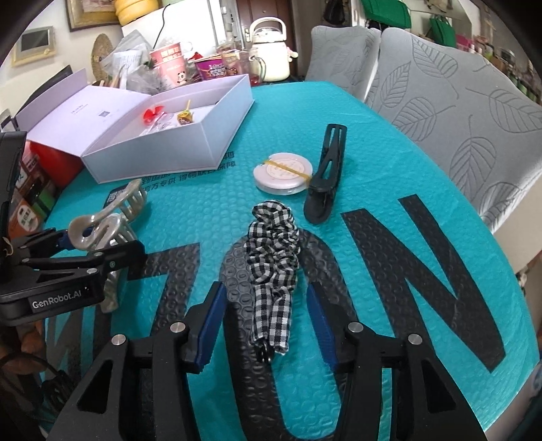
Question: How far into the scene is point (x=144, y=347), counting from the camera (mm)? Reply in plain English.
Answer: Point (x=144, y=347) lies at roughly 63 mm from the camera.

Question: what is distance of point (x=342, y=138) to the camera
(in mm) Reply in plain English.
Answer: Point (x=342, y=138) appears at a camera distance of 176 mm.

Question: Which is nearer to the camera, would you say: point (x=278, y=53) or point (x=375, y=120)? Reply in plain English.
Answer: Between point (x=278, y=53) and point (x=375, y=120), the one more in the foreground is point (x=375, y=120).

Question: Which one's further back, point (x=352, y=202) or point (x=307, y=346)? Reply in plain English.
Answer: Of the pair point (x=352, y=202) and point (x=307, y=346), the one farther out is point (x=352, y=202).

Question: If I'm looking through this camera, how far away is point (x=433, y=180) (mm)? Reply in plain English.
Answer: The distance from the camera to point (x=433, y=180) comes out to 164 mm.

